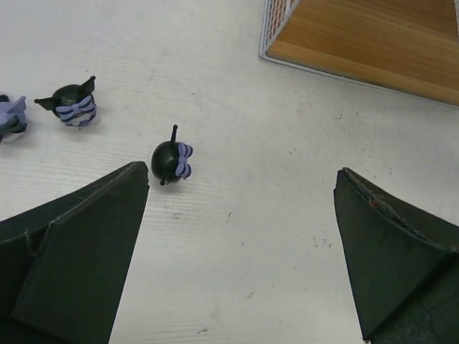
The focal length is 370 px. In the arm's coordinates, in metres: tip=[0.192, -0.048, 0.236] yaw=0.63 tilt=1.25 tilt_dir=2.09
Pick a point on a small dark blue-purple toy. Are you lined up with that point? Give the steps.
Small dark blue-purple toy: at (2, 122)
Where the gripper would land, going straight down: (179, 223)
Gap right in the image ≈ -0.155 m
Gap up in the image ≈ 0.071 m
Image right, in the arm's axes = (cos(yaw), sin(yaw)) = (cos(0.63), sin(0.63)) = (0.808, 0.589)
Image up, in the arm's axes = (-sin(yaw), cos(yaw)) = (-0.589, 0.808)
Move = gap right × image right + gap up × image up = -0.155 × (0.808, 0.589) + 0.071 × (-0.589, 0.808) = (-0.167, -0.034) m
New position = tip + move = (0.192, -0.048) + (-0.167, -0.034) = (0.025, -0.082) m
Distance to move = √((-0.167)² + (-0.034)²) = 0.170 m
Lined up (within 0.02 m)? 0.170 ≥ 0.02, so no
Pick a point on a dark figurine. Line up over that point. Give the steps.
Dark figurine: at (170, 164)
Where the gripper would land, going straight down: (179, 223)
Gap right in the image ≈ -0.016 m
Gap up in the image ≈ 0.044 m
Image right, in the arm's axes = (cos(yaw), sin(yaw)) = (cos(0.63), sin(0.63)) = (0.808, 0.589)
Image up, in the arm's axes = (-sin(yaw), cos(yaw)) = (-0.589, 0.808)
Move = gap right × image right + gap up × image up = -0.016 × (0.808, 0.589) + 0.044 × (-0.589, 0.808) = (-0.039, 0.026) m
New position = tip + move = (0.192, -0.048) + (-0.039, 0.026) = (0.153, -0.022) m
Distance to move = √((-0.039)² + 0.026²) = 0.047 m
Lined up before the move (within 0.02 m)? 0.047 ≥ 0.02, so no
